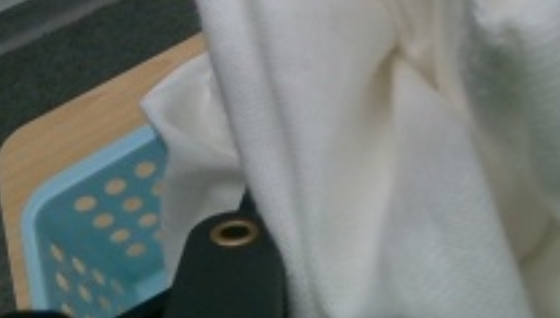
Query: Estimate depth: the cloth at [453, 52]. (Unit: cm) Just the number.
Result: 6.7
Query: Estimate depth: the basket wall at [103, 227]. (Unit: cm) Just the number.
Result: 29.0
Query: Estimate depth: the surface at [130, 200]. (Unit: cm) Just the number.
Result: 28.7
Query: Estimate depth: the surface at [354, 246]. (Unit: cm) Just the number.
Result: 7.0
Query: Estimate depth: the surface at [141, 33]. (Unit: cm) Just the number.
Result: 138.5
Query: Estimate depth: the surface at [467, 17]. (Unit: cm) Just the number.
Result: 6.0
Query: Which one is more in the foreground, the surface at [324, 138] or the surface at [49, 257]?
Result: surface at [324, 138]
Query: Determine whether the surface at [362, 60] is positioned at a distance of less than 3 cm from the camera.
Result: no
